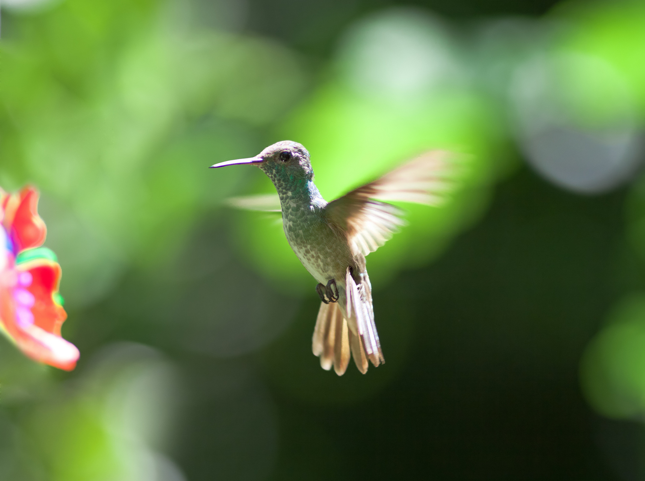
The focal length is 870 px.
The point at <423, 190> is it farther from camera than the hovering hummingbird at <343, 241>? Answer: no
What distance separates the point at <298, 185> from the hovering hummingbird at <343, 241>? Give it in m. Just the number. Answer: 0.029
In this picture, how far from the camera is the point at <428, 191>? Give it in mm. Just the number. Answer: 267
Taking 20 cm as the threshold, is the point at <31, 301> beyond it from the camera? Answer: yes
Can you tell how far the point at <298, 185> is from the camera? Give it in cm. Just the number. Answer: 29.7
